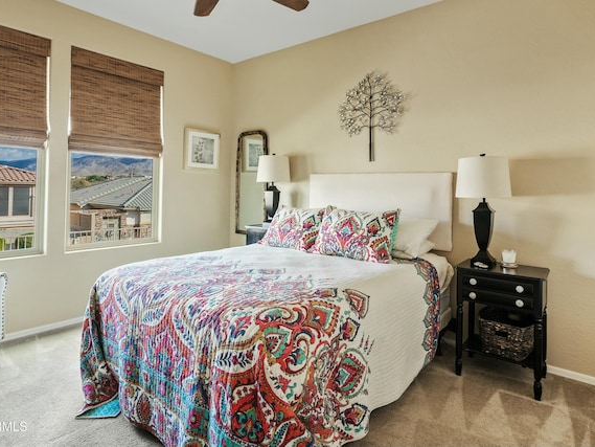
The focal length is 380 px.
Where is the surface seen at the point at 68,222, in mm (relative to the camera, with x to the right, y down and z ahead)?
(-2051, -9, 3377)

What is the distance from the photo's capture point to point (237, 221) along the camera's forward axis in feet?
15.3

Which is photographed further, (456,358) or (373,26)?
(373,26)

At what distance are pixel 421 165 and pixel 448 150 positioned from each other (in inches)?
9.3

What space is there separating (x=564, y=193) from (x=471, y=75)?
1095 millimetres

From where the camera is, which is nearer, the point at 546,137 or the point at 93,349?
the point at 93,349

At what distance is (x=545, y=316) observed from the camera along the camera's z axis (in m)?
2.53

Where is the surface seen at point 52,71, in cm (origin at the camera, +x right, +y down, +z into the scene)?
(-204, -126, 313)

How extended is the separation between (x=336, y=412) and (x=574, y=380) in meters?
1.94

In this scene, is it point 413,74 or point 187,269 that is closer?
point 187,269

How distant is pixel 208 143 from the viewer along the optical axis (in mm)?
4413

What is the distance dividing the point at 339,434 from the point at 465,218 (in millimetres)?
2028

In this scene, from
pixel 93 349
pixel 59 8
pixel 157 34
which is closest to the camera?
pixel 93 349

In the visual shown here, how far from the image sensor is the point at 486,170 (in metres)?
2.57

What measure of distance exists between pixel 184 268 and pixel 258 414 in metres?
1.11

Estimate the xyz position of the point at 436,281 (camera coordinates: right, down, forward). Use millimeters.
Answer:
(966, 400, 2701)

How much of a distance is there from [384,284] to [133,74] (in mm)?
3128

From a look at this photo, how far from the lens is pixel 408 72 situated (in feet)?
10.8

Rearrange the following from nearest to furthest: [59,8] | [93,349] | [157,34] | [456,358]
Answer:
[93,349], [456,358], [59,8], [157,34]

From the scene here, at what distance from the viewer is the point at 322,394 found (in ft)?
5.10

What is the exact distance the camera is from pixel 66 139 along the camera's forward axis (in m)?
3.26

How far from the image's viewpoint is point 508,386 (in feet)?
8.04

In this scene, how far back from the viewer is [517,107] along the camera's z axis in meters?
2.80
